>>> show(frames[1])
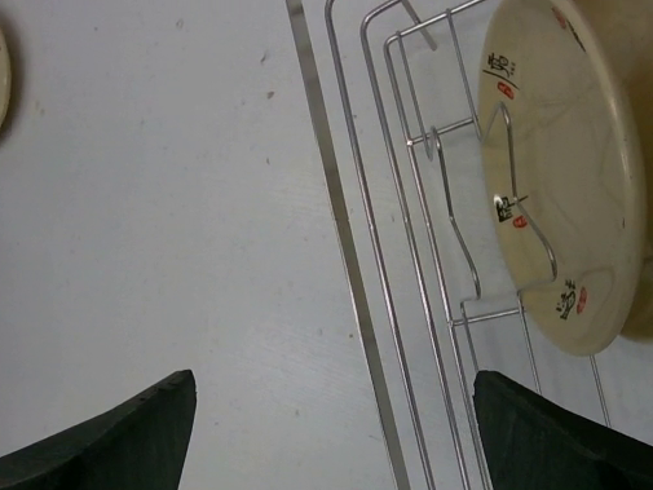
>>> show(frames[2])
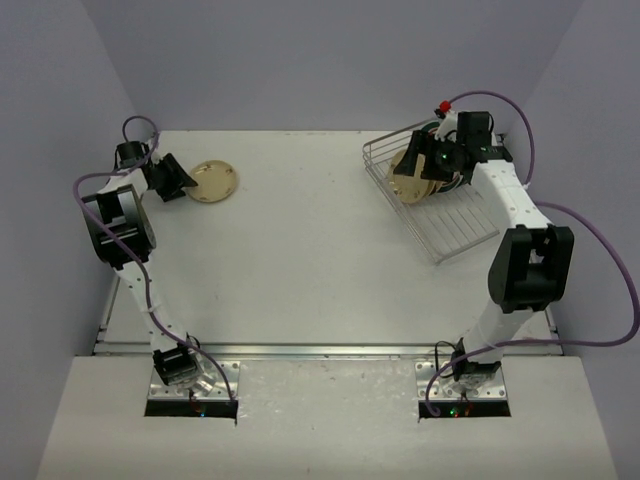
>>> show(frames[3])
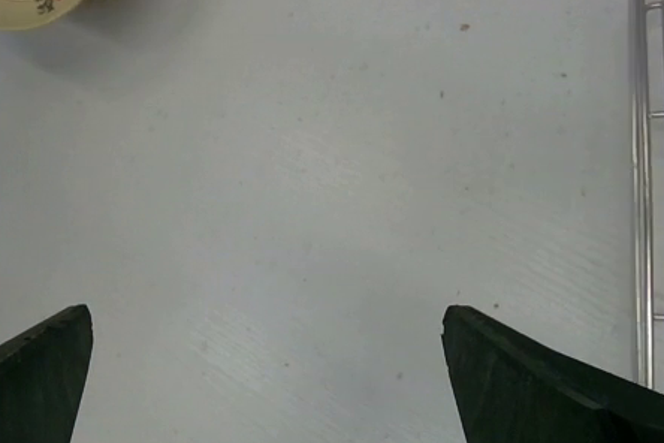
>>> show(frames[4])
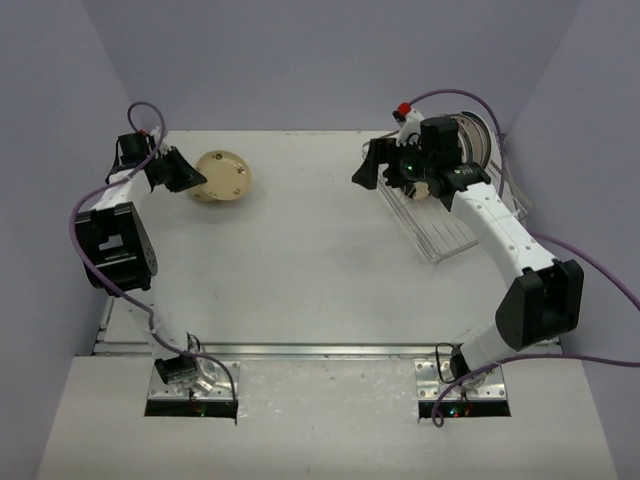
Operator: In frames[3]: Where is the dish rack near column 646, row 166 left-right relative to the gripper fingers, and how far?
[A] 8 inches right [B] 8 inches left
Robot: [A] 8 inches right
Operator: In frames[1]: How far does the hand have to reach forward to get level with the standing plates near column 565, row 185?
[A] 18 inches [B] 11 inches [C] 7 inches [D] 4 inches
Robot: [D] 4 inches
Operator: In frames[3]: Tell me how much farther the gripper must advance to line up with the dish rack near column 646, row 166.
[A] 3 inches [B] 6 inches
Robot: [B] 6 inches
